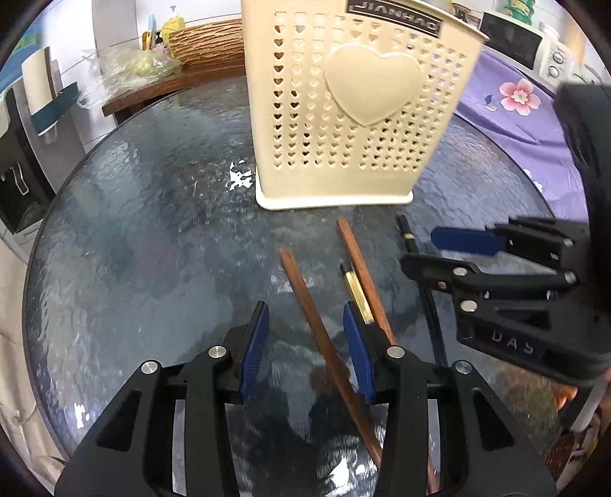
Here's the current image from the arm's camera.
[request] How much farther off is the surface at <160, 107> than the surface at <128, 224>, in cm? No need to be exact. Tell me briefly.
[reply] 15 cm.
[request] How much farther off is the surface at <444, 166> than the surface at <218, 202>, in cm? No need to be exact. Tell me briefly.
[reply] 6 cm.
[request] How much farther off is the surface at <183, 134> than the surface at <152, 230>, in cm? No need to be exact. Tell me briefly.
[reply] 8 cm.
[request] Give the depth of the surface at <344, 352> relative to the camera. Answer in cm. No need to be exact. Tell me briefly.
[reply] About 12 cm.
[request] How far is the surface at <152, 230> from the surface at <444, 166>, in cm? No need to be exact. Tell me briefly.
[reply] 31 cm
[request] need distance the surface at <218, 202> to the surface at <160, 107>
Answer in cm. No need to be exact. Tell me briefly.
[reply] Straight line: 31 cm.
